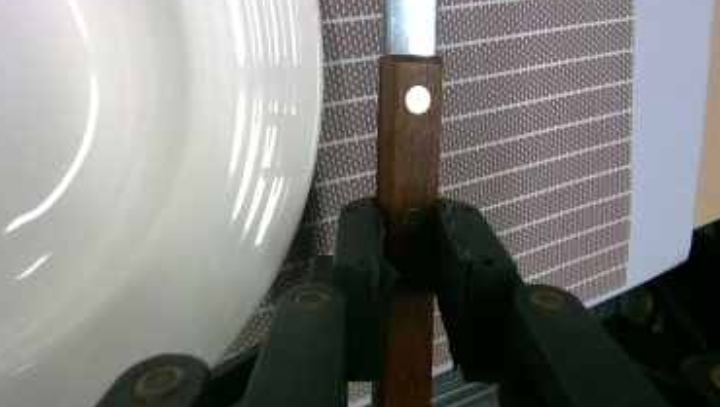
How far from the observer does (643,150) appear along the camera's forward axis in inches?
7.60

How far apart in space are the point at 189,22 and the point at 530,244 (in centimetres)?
15.3

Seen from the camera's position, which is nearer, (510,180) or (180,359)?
(180,359)

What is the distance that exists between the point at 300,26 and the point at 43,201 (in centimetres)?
7.9

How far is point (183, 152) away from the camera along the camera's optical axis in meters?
0.11

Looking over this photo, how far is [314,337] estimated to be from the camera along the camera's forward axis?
0.06 metres

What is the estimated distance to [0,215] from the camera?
0.11 meters

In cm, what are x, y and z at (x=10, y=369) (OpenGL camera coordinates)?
(-8.4, -4.0, -10.2)

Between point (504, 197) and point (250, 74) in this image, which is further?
point (504, 197)

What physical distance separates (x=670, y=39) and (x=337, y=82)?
6.14 inches

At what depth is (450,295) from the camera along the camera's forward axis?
8.4cm

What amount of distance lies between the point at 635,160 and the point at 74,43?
21.8 cm

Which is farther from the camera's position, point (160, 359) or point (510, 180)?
point (510, 180)

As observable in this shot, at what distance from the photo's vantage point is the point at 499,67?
158 millimetres

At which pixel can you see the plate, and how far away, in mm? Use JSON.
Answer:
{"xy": [106, 170], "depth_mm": 110}

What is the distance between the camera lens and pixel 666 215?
0.686 ft

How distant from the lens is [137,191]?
0.360ft

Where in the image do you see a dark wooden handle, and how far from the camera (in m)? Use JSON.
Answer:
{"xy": [409, 141], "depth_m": 0.094}

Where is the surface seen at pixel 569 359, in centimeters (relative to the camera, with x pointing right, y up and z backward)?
(2.9, -2.2, -5.7)
